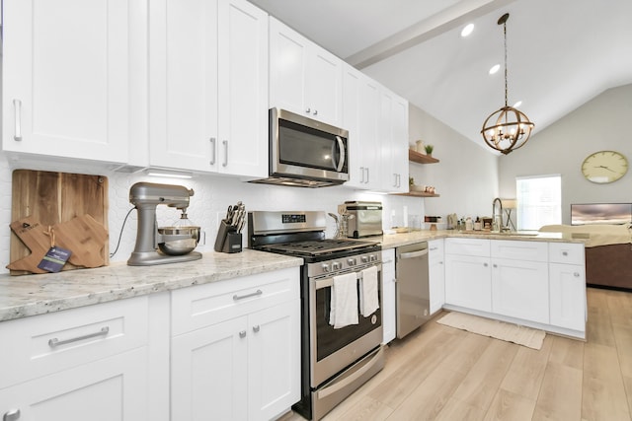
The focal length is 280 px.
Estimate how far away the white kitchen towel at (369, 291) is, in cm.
200.4
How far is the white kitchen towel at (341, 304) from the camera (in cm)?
177.6
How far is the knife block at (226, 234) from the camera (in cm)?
183.9
